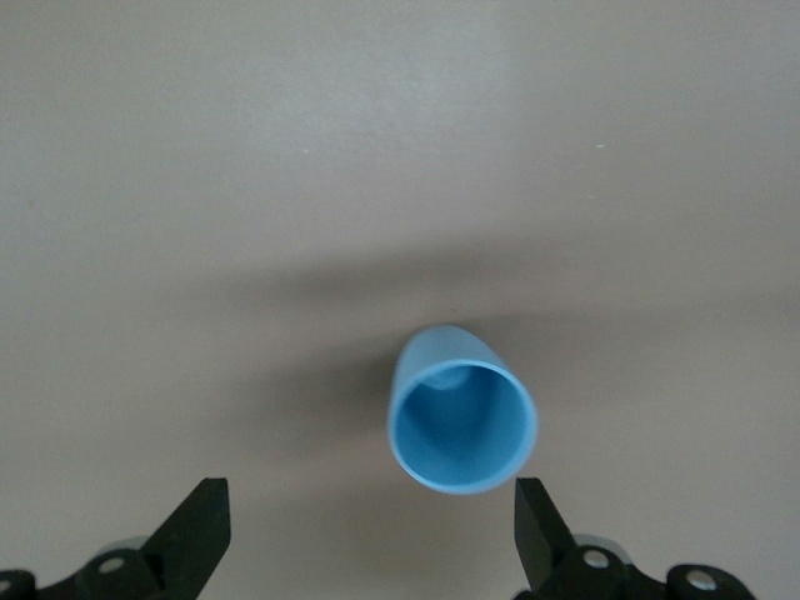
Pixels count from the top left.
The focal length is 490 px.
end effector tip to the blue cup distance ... 183 millimetres
